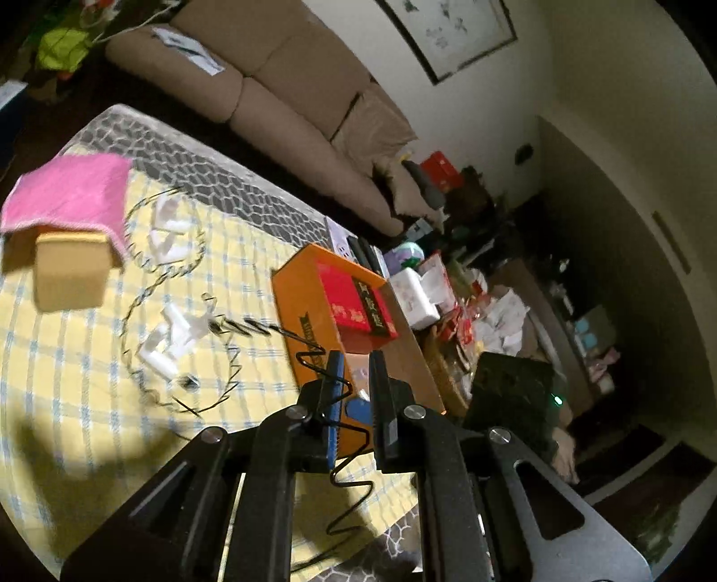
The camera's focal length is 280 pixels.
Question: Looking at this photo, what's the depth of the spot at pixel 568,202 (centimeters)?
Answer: About 274 cm

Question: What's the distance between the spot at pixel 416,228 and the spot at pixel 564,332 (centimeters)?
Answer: About 159 cm

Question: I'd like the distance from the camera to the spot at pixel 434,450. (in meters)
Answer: About 0.06 m

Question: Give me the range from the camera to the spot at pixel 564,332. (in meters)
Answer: About 1.82 m

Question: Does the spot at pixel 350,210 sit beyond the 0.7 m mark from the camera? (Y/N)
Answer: Y

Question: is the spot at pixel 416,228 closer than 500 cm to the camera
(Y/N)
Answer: Y

